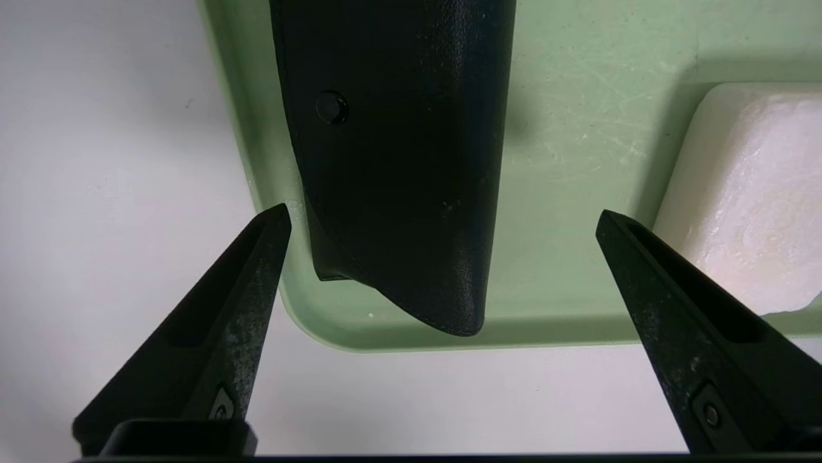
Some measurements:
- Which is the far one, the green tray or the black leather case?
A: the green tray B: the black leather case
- A
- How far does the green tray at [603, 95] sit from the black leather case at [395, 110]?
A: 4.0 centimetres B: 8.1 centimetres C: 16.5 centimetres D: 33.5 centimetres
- B
